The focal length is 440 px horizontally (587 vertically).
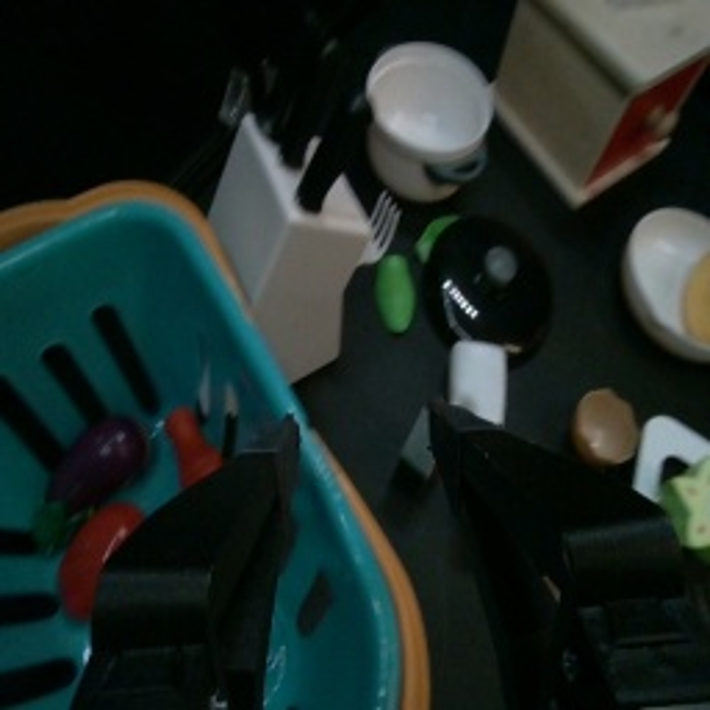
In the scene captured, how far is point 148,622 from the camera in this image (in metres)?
0.07

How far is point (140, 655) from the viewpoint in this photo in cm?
6.9

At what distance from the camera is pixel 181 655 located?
69 mm

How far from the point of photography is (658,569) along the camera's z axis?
0.234 feet

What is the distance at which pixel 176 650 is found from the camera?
69mm
